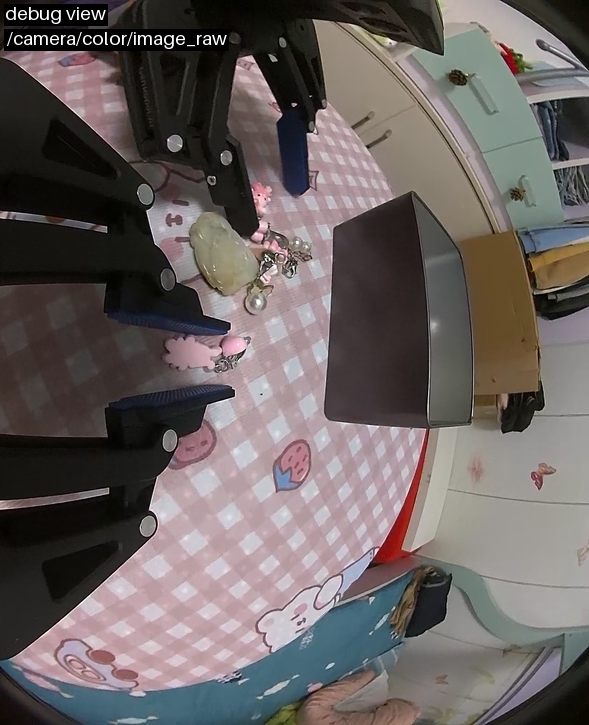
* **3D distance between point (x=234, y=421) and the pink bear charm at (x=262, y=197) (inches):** 5.1
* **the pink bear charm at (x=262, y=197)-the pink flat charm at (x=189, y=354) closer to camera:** pink flat charm
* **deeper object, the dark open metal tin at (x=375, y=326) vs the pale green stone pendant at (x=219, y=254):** dark open metal tin
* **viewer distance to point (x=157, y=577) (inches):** 3.7
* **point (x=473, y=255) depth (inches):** 28.3
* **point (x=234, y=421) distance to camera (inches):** 5.2
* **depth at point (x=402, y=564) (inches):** 37.3
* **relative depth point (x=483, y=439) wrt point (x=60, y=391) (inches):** 39.6
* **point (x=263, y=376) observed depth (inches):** 5.7
